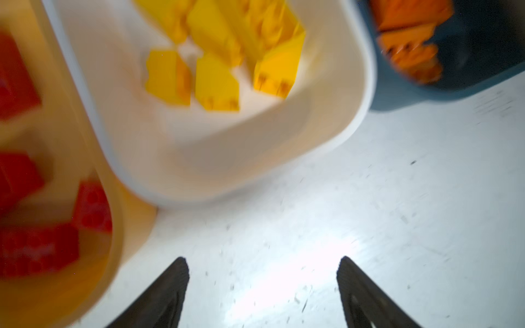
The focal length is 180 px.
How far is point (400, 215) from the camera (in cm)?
17.6
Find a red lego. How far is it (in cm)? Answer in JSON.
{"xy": [92, 213], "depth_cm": 13.6}
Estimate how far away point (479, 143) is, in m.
0.187
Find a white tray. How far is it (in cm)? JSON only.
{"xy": [183, 155], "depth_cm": 16.2}
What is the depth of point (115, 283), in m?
0.155
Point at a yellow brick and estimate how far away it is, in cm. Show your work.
Location: (216, 83)
Edges: (195, 82), (237, 82)
Span in pixels = 237 - 195 = 42 px
Physical span ~ 3.1 cm
Depth = focal length * physical span / span in pixels = 180 * 3.1 / 42 = 13.3 cm
